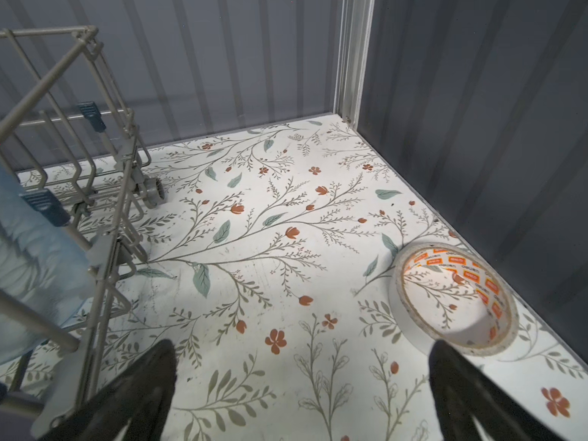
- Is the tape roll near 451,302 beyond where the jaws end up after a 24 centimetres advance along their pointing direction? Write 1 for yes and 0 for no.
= 0
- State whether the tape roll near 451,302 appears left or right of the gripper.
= right
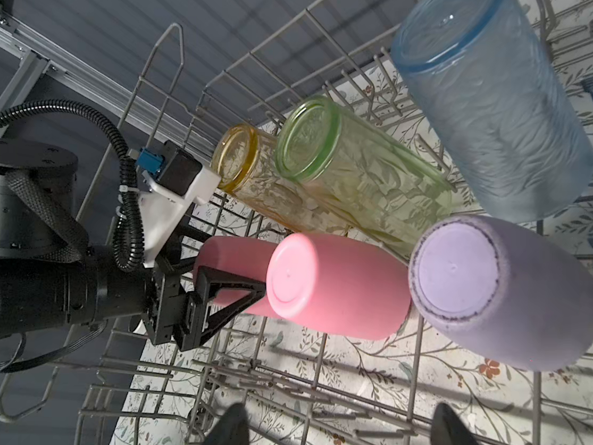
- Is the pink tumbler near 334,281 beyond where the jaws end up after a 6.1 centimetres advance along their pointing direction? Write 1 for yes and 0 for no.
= 1
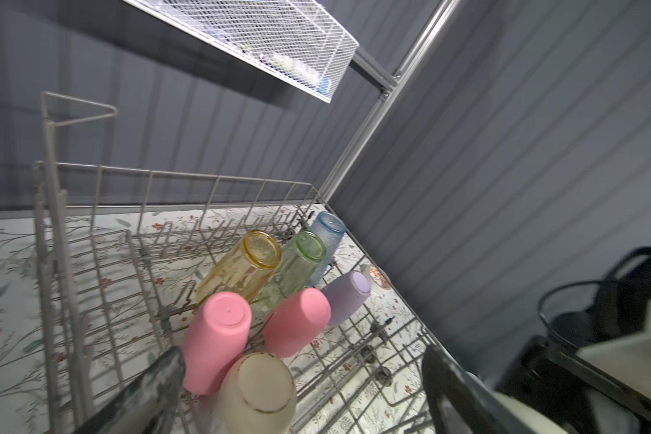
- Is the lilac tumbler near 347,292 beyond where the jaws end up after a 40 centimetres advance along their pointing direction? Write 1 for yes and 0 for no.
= 0
